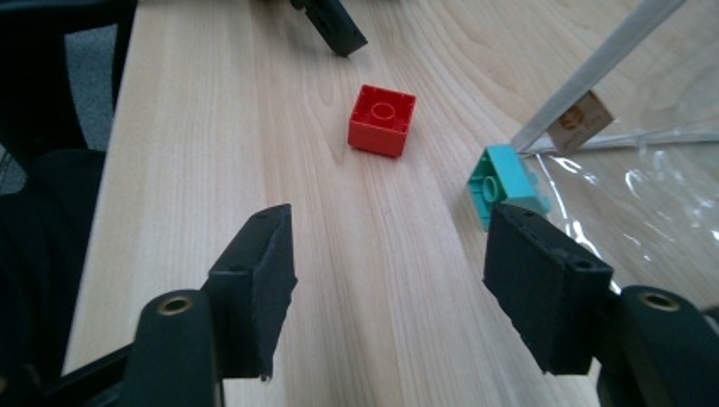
<question>Which way would a fan aimed from the red block at (380, 119) at the teal block at (502, 182) push the air, right or left as seen by the camera?
A) right
B) left</question>
<answer>A</answer>
<question>A caption banner slides in from one edge of the photo. From which edge, top or bottom, must it come to cover the red block at (380, 119) before the teal block at (502, 182)?
A) bottom
B) top</question>
<answer>B</answer>
<question>Scanning the photo from the right edge inward, does the teal block at (502, 182) show up earlier than the red block at (380, 119)?
A) yes
B) no</question>
<answer>A</answer>
